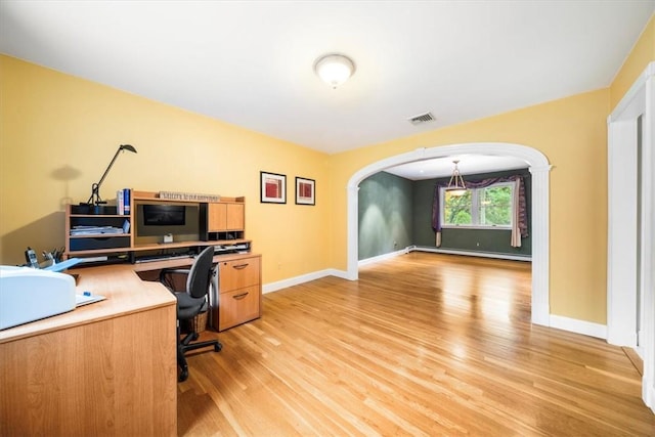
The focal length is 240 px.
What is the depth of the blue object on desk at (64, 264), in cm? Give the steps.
Opposite edges: (47, 270), (81, 258)
Actual span ≈ 22.2 cm
Span in the image = √((81 − 47)² + (270 − 258)²) = 36 px
Distance = focal length × actual span / span in the image = 240 × 22.2 / 36 = 148.0 cm
